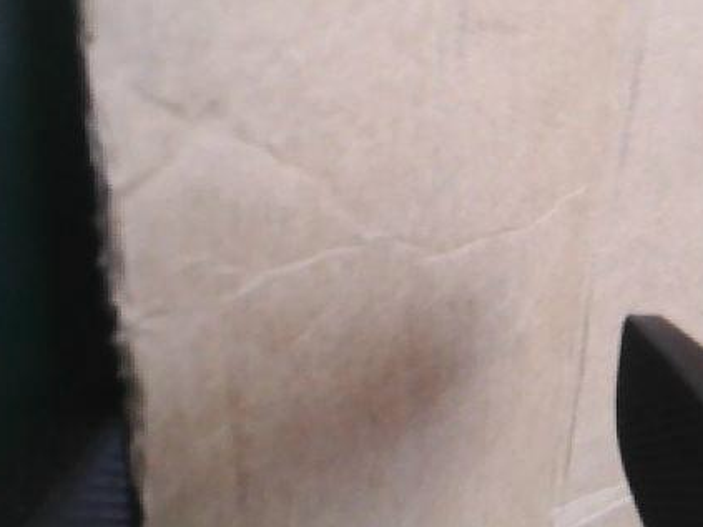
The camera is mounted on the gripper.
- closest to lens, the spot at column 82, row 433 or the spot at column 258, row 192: the spot at column 82, row 433
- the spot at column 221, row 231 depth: 4.4 inches
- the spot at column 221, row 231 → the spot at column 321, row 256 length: 0.7 inches
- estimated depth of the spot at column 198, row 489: 4.7 inches
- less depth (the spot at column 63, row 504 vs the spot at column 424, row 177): the spot at column 63, row 504
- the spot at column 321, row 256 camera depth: 4.8 inches
